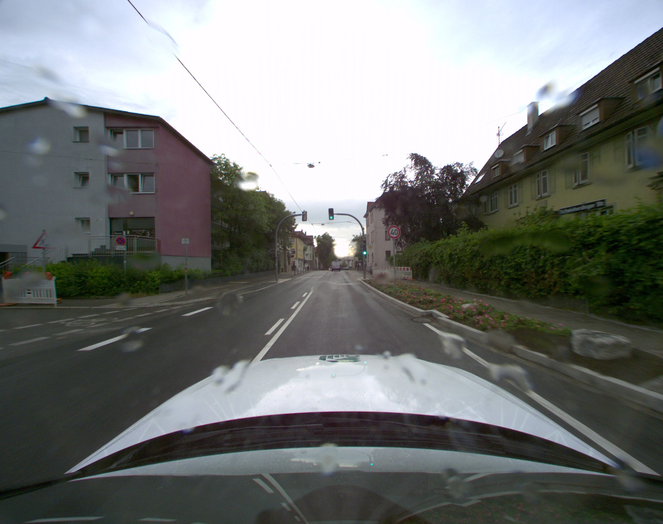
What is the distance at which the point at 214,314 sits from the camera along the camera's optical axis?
761cm

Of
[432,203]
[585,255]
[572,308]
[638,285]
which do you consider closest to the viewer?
[638,285]

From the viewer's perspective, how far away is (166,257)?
50.6 feet

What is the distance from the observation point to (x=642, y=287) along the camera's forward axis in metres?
4.89

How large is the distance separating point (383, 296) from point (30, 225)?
20718mm

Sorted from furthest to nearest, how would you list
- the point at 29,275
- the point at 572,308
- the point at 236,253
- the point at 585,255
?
the point at 236,253 > the point at 29,275 > the point at 572,308 > the point at 585,255

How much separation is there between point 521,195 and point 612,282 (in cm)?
1499

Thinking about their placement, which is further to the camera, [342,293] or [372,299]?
[342,293]

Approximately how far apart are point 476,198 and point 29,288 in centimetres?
2799

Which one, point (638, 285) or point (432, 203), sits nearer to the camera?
point (638, 285)

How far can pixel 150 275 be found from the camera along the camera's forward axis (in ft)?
42.9

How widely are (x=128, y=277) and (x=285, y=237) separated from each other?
78.0ft

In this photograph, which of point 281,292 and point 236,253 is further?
point 236,253

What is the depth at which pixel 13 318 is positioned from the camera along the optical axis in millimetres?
7507

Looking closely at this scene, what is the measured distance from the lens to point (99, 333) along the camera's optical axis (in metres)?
5.81

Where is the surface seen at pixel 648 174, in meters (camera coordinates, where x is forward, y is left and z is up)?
(10.64, -13.41, 3.62)

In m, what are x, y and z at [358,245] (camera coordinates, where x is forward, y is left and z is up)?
(66.90, -6.00, 4.02)

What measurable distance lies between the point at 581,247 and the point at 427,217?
16.4 metres

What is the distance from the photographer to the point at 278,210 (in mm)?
33945

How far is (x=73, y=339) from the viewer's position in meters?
5.35

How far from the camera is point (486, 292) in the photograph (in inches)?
416

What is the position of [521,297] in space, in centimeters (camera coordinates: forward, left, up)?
(869, -651, -129)

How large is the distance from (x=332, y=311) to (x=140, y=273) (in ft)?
36.3
